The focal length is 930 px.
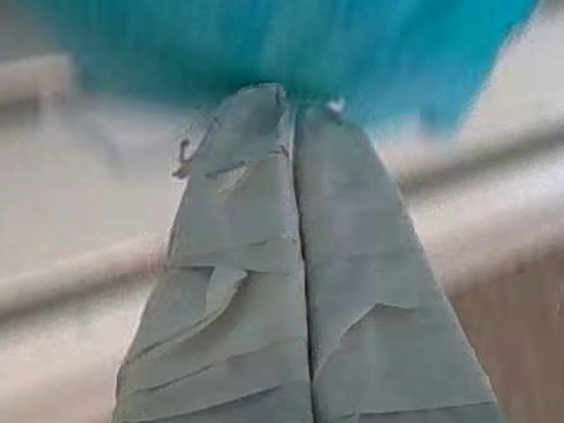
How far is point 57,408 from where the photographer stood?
0.628 ft

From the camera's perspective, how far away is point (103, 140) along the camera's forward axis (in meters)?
0.194

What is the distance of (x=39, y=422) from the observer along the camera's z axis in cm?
18.8

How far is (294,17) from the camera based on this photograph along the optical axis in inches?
5.00

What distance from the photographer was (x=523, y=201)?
295 millimetres

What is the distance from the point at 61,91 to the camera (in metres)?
0.186

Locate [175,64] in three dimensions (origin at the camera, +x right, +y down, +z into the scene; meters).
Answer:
(-0.015, -0.021, 0.127)

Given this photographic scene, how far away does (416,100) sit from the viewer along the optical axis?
142 mm

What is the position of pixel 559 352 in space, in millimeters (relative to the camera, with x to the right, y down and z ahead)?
(116, 59, 407)

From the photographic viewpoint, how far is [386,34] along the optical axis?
0.443 ft

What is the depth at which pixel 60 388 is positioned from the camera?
0.629 ft
